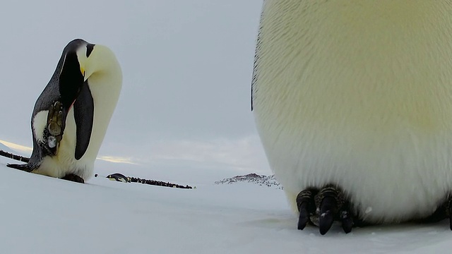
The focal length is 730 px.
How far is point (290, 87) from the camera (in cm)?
247.0
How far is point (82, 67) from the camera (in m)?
4.24
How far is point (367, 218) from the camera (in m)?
2.46
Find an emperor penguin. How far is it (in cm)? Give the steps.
Pixel: (74, 112)
Edges: (51, 176), (98, 44)
Span in pixels = sqrt((98 - 51)^2 + (176 - 44)^2) = 140 px
Physical span ≈ 82.0 cm
Depth = focal length * physical span / span in pixels = 730 * 82.0 / 140 = 427.6 cm
